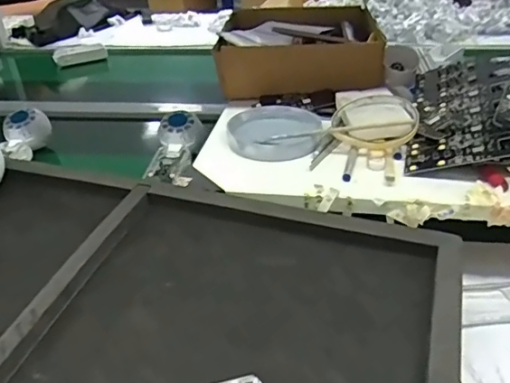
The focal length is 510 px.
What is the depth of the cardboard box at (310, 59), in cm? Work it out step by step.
Edges: (212, 50), (386, 44)
Real size ~ 24.5 cm
Size in the image = sqrt((386 - 212)**2 + (50 - 44)**2) = 174 px
Depth = focal length * real size / size in the image = 510 * 24.5 / 174 = 71.8 cm
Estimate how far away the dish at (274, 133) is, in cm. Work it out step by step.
Edges: (226, 127), (323, 127)
Real size ~ 10.3 cm
Size in the image = 323 - 226 = 97 px
Depth = focal length * real size / size in the image = 510 * 10.3 / 97 = 54.2 cm
